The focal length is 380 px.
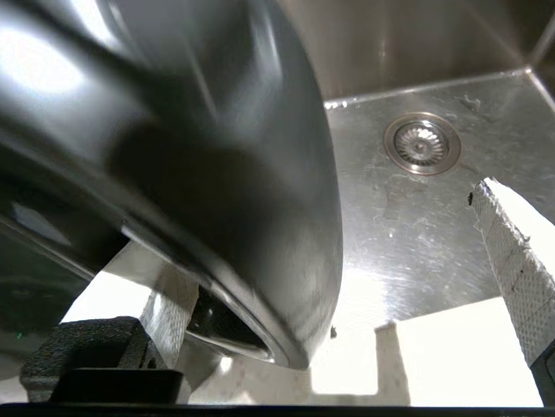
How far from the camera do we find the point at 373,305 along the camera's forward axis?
46.0cm

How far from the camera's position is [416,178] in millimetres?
537

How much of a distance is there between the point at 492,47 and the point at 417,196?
0.277 m

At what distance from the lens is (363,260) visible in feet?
1.596

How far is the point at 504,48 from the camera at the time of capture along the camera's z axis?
571 millimetres

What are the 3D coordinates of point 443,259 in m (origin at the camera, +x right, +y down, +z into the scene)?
(0.219, 0.068, 0.478)

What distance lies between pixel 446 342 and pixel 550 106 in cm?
54.5

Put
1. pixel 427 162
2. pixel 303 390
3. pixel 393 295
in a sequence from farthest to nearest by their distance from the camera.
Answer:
pixel 427 162 → pixel 393 295 → pixel 303 390

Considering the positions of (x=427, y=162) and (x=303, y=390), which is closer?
(x=303, y=390)

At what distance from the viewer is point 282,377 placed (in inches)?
8.86

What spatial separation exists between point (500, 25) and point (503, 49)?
51 millimetres

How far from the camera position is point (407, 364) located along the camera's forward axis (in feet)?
0.726

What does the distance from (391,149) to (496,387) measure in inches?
15.91

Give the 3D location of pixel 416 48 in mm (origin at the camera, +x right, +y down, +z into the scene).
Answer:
(209, -239, 549)

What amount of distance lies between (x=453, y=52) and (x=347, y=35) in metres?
0.185

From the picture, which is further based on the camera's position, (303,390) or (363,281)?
(363,281)

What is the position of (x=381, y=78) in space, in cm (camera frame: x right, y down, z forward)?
(16.6, -20.6, 58.8)

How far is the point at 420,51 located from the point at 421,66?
0.030 metres

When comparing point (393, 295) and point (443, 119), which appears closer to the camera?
point (393, 295)

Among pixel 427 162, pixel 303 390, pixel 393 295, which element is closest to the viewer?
pixel 303 390

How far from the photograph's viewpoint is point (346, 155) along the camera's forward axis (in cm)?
55.9

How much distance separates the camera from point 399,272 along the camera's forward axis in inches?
18.71

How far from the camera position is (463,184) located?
1.725 ft
